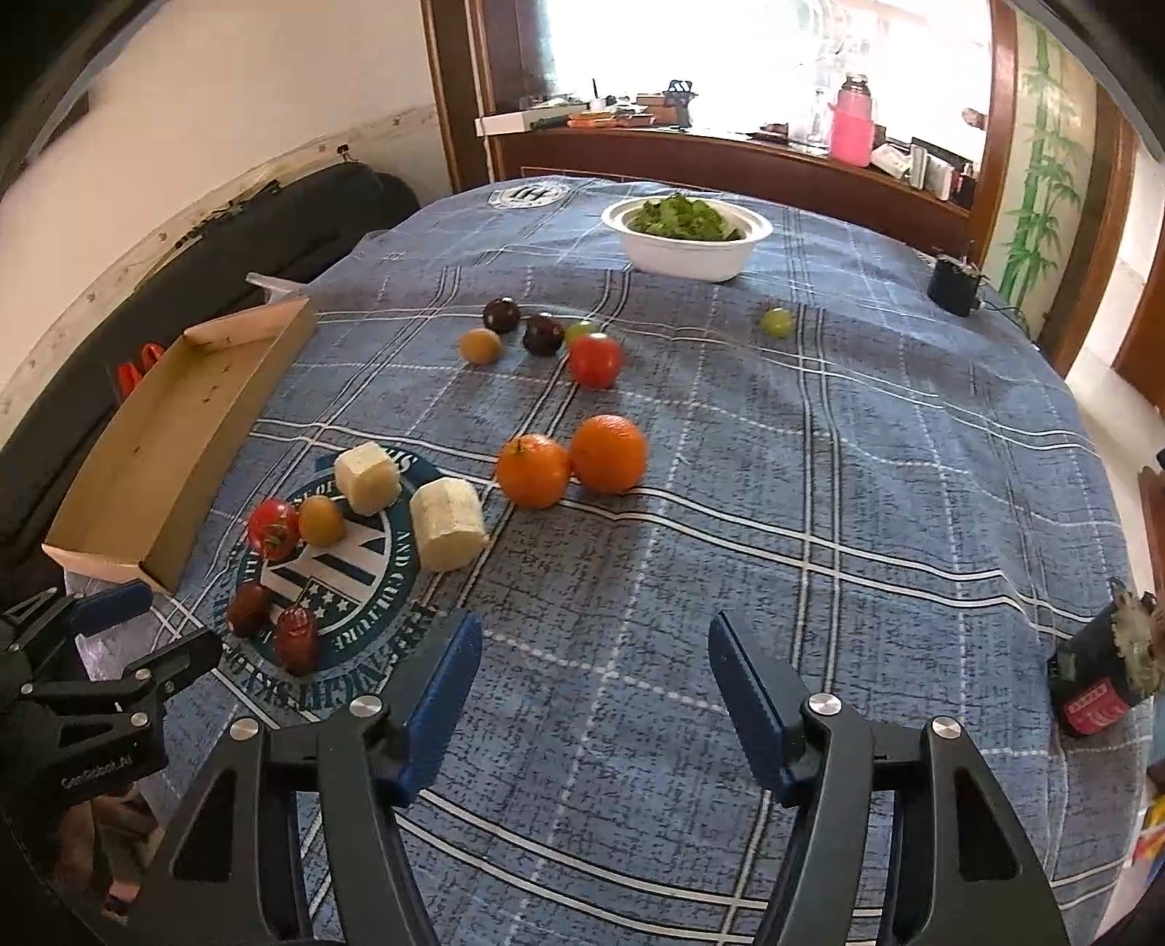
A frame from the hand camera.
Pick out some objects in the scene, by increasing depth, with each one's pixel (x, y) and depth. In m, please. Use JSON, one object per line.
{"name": "red tomato", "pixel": [296, 638], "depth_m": 0.156}
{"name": "peeled banana piece", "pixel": [446, 513], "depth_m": 0.179}
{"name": "red tomato", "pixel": [273, 531], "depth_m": 0.183}
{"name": "peeled banana piece", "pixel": [365, 474], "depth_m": 0.199}
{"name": "red tomato", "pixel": [595, 360], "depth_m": 0.250}
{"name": "dark purple grape", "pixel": [543, 336], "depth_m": 0.277}
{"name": "green grape", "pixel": [776, 322], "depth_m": 0.287}
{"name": "dark purple grape", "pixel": [502, 315], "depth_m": 0.304}
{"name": "white plastic bowl", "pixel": [701, 260], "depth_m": 0.315}
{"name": "green lettuce", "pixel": [677, 217], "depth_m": 0.333}

